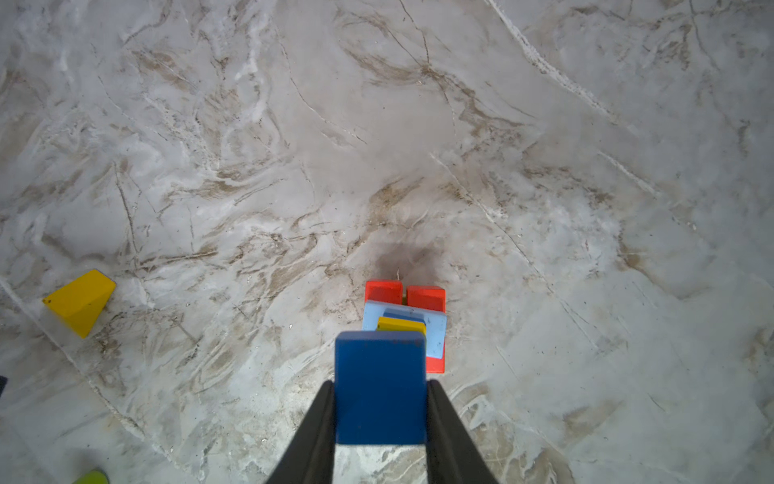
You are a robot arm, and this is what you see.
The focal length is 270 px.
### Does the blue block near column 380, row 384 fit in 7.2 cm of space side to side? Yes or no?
yes

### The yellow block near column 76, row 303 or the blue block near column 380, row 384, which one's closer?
blue block

